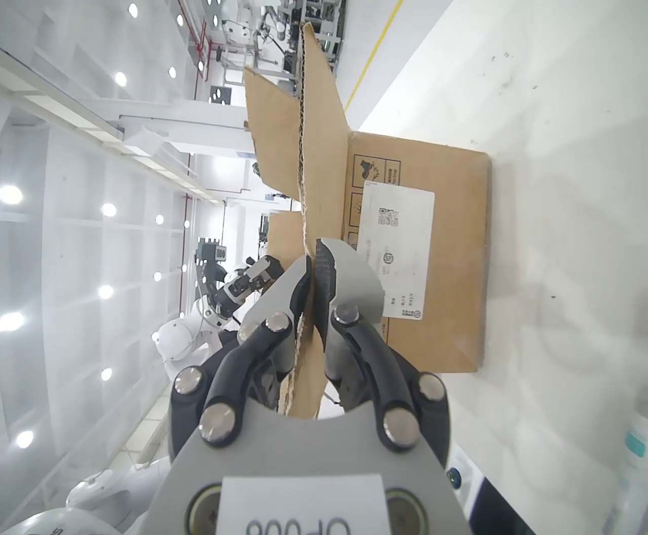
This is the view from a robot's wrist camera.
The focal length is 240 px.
| the surface at (463, 99) distance to camera | 0.293 m. |
| the surface at (491, 403) vs the surface at (252, 273) closest | The surface at (491, 403). |
| the surface at (493, 149) depth beyond the surface at (559, 167) | 0.067 m. |
| the surface at (538, 105) depth | 0.196 m. |
